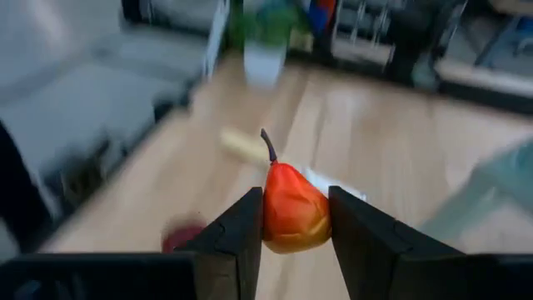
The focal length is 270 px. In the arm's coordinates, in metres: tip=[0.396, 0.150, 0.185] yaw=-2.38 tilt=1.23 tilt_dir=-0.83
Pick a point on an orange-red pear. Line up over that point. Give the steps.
Orange-red pear: pixel (291, 211)
Where the gripper would land: (293, 197)
Offset right in the image ≈ -0.003 m
Offset up in the image ≈ -0.011 m
Image right, in the arm's axes = (cos(yaw), sin(yaw)) = (cos(-2.38), sin(-2.38)) = (-0.724, -0.690)
Image up, in the arm's axes = (-sin(yaw), cos(yaw)) = (0.690, -0.724)
Move = offset right × image right + offset up × image up = -0.003 × (-0.724, -0.690) + (-0.011) × (0.690, -0.724) = (-0.005, 0.010) m
Goal = tip + move = (0.396, 0.150) + (-0.005, 0.010) = (0.391, 0.160) m
Distance to move = √((-0.005)² + 0.010²) = 0.011 m
Lined up before the move (within 0.02 m)? 0.011 < 0.02, so yes
